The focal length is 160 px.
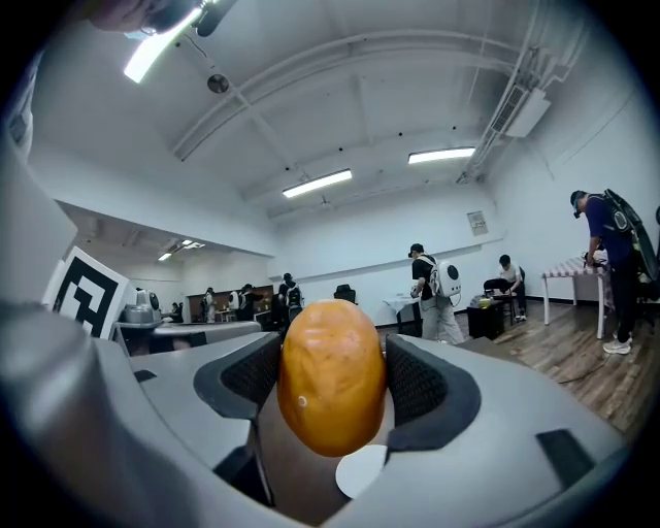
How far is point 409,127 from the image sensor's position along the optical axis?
6.992 feet

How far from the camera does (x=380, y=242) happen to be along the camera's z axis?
376.3 cm

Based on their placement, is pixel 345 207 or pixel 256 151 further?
pixel 345 207

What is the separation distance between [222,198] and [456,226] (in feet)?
17.59

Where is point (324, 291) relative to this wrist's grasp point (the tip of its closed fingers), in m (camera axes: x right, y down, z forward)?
(-0.201, 0.819, 3.999)

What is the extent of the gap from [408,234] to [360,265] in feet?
4.63

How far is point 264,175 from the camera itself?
9.864ft

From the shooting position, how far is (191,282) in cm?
598.9

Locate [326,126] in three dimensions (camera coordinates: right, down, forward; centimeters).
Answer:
(-9.4, -216.6, 212.6)

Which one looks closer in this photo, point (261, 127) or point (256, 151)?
point (261, 127)

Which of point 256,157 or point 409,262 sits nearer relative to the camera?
point 256,157

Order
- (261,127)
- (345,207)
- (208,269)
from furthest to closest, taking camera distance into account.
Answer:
(208,269) > (345,207) > (261,127)

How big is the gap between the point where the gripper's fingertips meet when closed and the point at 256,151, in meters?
3.29

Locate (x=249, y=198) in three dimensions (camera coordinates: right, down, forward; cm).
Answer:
(-200.4, -144.9, 340.1)

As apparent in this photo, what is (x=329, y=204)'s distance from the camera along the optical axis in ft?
12.12

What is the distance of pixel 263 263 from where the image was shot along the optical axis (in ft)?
15.59

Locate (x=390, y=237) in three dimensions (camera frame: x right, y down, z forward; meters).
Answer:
(1.424, -0.510, 3.696)

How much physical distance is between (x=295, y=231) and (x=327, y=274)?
1.61 metres

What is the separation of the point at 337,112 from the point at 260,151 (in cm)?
148.8

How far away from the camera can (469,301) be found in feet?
9.78

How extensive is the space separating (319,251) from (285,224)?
4.776 ft

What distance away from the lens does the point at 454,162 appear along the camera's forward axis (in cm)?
280.8

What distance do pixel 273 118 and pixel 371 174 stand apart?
92.95 inches

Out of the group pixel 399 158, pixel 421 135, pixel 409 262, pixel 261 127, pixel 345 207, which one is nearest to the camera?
pixel 261 127

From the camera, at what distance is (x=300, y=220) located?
4.52m

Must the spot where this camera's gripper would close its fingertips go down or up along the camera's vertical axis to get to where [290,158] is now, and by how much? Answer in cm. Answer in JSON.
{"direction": "up", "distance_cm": 186.8}

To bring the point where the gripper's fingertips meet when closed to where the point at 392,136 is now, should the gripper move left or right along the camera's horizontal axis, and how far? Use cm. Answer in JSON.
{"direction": "right", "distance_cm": 111.0}
